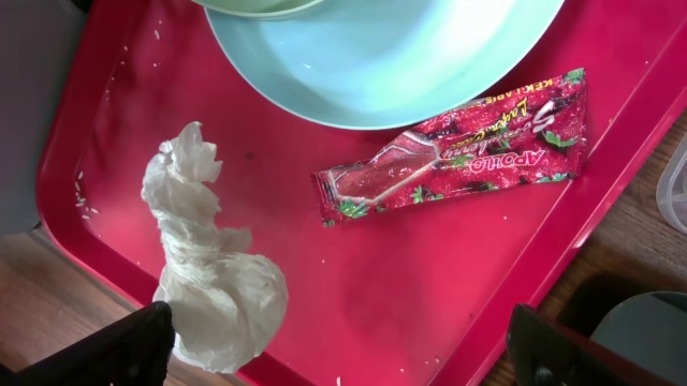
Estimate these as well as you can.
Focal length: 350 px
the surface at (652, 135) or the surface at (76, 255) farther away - The surface at (76, 255)
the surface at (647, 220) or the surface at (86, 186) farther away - The surface at (86, 186)
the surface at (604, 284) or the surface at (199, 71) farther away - The surface at (199, 71)
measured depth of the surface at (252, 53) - 19.1 cm
